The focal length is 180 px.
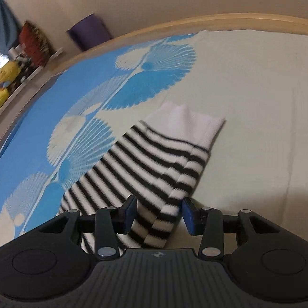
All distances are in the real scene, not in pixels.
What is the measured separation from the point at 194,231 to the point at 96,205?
13.6 cm

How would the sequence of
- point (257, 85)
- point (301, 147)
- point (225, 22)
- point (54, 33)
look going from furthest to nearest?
point (54, 33) > point (225, 22) > point (257, 85) > point (301, 147)

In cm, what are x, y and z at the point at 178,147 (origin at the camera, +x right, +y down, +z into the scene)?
(2.7, -0.7, 19.8)

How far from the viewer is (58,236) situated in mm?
59

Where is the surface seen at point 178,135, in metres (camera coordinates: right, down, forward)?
(0.030, -0.022, 0.210)

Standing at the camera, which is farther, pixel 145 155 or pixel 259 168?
pixel 145 155

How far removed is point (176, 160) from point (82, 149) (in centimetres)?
18.6

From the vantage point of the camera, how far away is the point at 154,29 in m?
0.474

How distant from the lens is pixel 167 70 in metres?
0.333

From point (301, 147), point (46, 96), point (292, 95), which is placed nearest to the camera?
point (301, 147)

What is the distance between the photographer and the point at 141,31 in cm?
52.2

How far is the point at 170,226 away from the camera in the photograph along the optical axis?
14.7cm

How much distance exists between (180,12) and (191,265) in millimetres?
958

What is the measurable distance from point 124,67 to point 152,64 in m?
0.107

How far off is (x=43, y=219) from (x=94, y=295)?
0.273 metres

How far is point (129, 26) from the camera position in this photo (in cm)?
85.5

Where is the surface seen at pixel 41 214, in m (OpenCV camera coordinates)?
(-0.196, 0.102, 0.250)

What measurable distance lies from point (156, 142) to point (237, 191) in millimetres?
112

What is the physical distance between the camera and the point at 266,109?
0.606 ft

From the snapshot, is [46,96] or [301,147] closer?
[301,147]

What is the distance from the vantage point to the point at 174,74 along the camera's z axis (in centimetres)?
31.4

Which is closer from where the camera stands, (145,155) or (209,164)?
(209,164)

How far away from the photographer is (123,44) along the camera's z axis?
571 mm
